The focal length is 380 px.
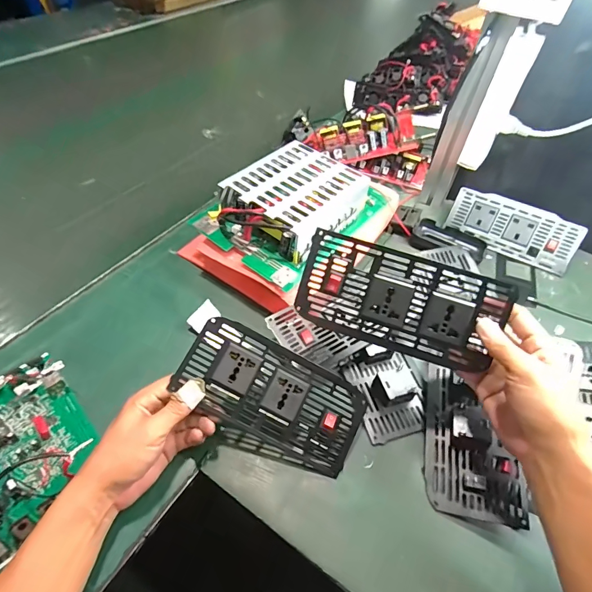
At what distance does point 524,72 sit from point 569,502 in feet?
1.67

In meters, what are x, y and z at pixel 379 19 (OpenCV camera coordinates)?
(0.513, -1.706, 2.324)

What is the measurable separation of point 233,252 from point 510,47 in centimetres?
43.0

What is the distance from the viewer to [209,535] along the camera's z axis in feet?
2.36

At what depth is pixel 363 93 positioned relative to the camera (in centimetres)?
87.5

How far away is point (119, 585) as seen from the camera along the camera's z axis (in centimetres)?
64.0

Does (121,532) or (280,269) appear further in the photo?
(280,269)

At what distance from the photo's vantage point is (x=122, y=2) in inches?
48.86

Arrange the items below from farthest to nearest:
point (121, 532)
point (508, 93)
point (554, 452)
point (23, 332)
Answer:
point (508, 93), point (23, 332), point (121, 532), point (554, 452)

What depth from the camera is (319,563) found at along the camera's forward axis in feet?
1.10

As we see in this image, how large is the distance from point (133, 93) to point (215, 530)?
5.391 ft

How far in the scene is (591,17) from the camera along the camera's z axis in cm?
46.6

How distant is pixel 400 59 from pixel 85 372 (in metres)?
0.95

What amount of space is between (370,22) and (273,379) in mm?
2728

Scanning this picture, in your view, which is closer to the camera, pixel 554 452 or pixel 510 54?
pixel 554 452

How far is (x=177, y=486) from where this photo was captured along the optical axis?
37.3cm

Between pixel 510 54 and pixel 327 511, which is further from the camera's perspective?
pixel 510 54

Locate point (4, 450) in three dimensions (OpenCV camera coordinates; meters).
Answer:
(-0.286, 0.152, 0.370)

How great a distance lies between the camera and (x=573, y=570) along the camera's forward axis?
269mm

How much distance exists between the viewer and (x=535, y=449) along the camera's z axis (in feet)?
0.95

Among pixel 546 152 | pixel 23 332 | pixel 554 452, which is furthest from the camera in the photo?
pixel 546 152

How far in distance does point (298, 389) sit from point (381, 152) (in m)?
0.49

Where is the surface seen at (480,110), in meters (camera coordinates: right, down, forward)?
(0.258, -0.260, 0.526)
